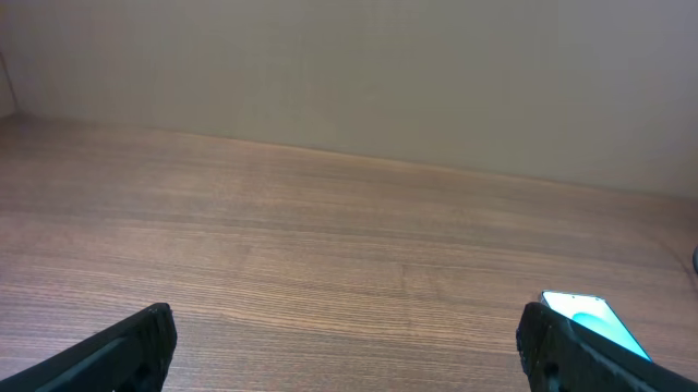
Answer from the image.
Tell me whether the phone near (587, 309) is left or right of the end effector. right
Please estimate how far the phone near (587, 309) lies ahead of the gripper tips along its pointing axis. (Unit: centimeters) 19.6
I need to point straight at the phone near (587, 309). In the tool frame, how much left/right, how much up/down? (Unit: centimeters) right by 23.9, down by 18.5
